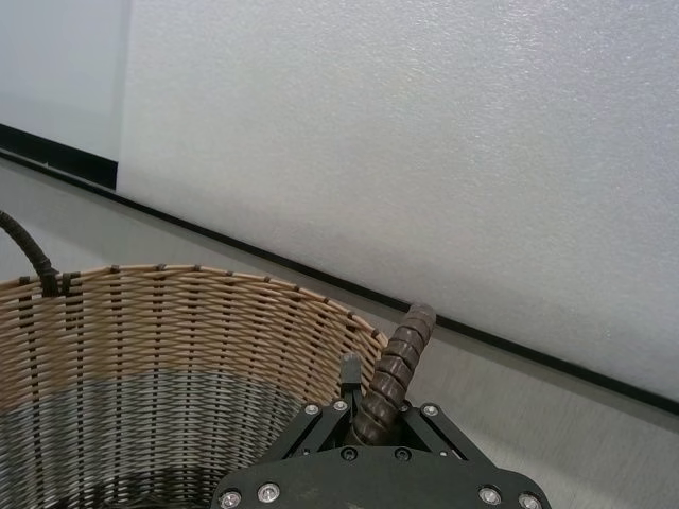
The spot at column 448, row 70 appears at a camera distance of 0.413 m.
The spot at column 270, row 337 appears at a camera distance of 0.436 m.
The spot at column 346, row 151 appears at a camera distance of 0.475 m.
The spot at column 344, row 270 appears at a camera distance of 0.500 m.
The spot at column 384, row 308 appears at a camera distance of 0.509 m.
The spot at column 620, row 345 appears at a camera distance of 0.386 m.
